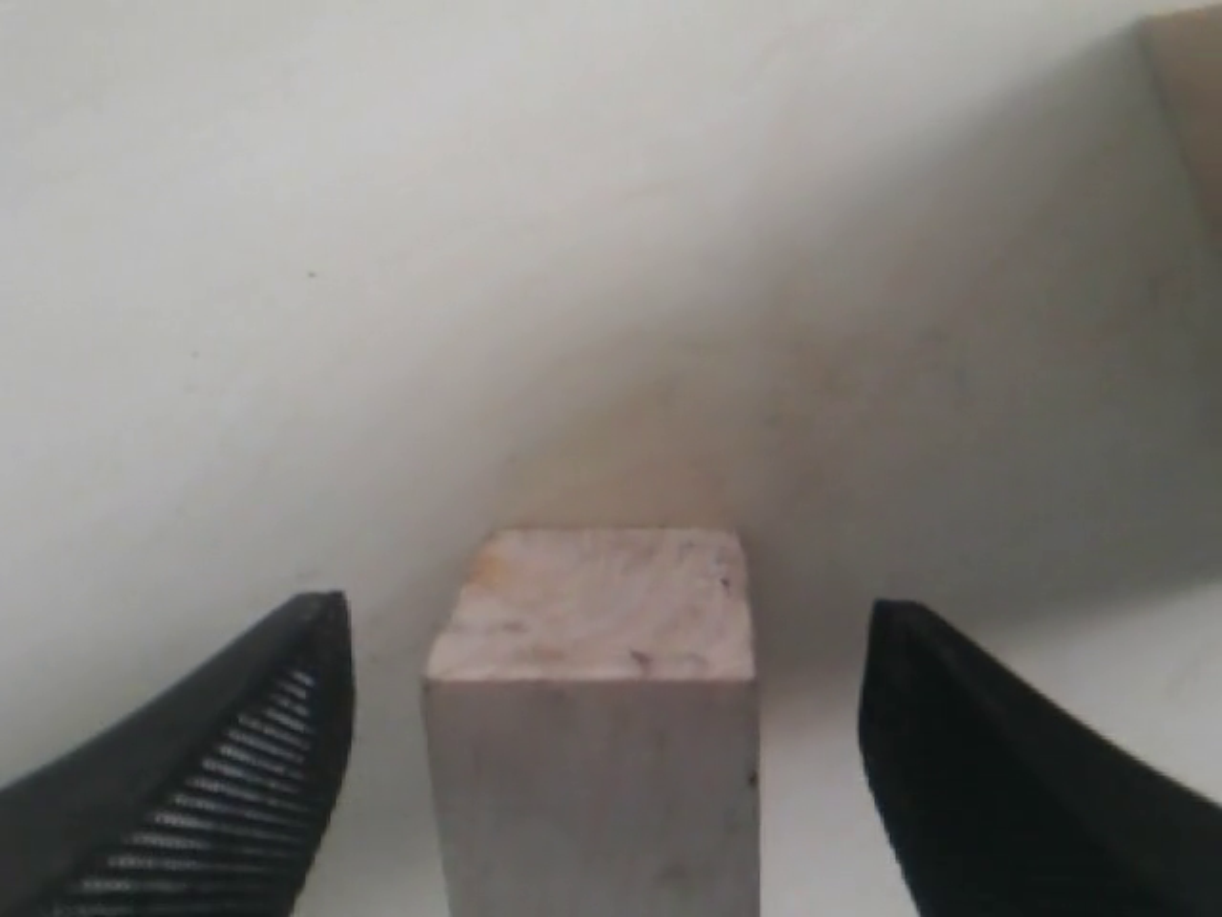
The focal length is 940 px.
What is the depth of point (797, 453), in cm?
13.8
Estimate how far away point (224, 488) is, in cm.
14.9
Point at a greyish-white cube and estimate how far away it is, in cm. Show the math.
Location: (594, 747)
Endpoints: (426, 722), (757, 722)
Apparent size = 757 - 426 = 331 px
Real size ~ 3.8 cm
Depth = focal length * real size / apparent size = 940 * 3.8 / 331 = 10.8 cm
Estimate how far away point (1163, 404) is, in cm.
13.0
